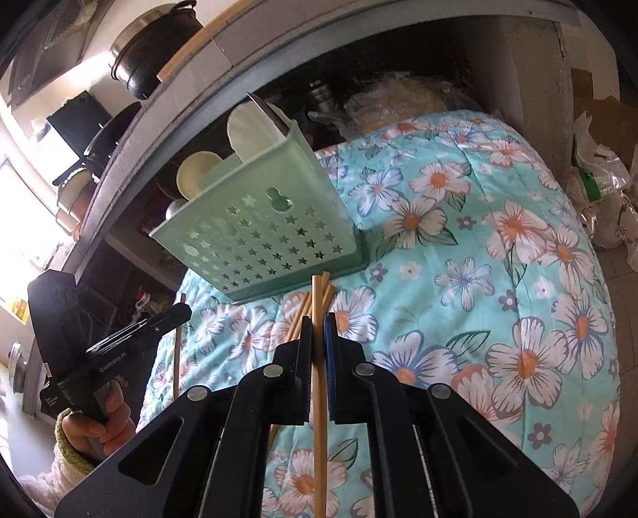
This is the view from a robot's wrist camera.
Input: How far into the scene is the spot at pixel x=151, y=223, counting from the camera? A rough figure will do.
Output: 945 mm
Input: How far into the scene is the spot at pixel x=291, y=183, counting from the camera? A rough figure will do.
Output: 171 mm
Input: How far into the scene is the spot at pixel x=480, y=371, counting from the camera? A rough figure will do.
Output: 123 mm
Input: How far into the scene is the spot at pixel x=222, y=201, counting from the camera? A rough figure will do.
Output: 185 mm
